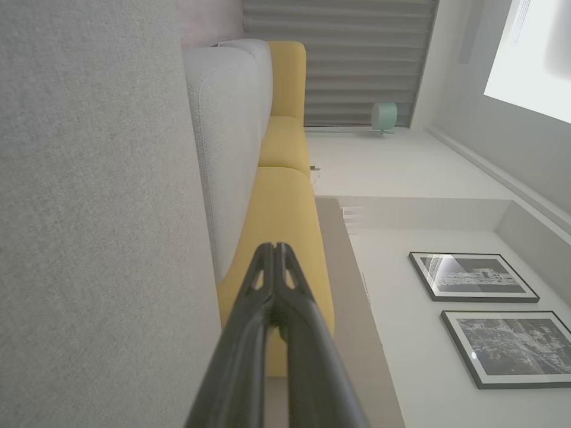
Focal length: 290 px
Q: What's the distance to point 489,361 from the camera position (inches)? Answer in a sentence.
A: Point 489,361 lies at roughly 50.8 in from the camera.
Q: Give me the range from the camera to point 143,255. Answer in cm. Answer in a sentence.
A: The camera sees point 143,255 at a depth of 24.3 cm.
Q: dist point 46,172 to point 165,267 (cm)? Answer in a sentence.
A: The 3D distance between point 46,172 and point 165,267 comes to 16.0 cm.
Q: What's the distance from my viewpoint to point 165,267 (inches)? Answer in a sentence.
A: The depth of point 165,267 is 11.3 in.
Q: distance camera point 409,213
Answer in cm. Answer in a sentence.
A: In this image, the depth of point 409,213 is roughly 220.6 cm.
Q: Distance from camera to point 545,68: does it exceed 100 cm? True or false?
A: True.
